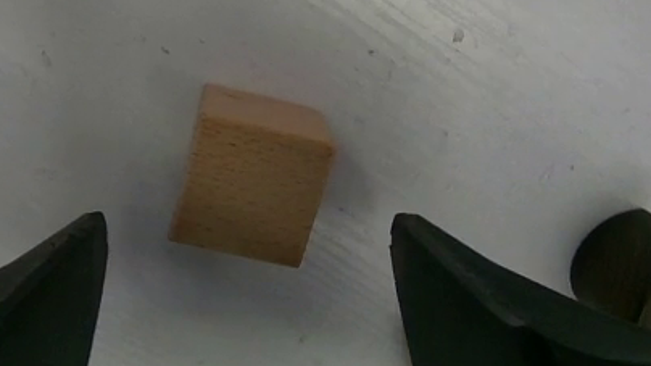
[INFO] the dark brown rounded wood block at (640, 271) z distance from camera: 14.9cm
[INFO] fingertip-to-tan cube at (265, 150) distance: 2.6cm
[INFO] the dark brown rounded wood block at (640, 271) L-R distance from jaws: Right: 9.1cm
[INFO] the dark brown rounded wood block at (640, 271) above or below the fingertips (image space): Below
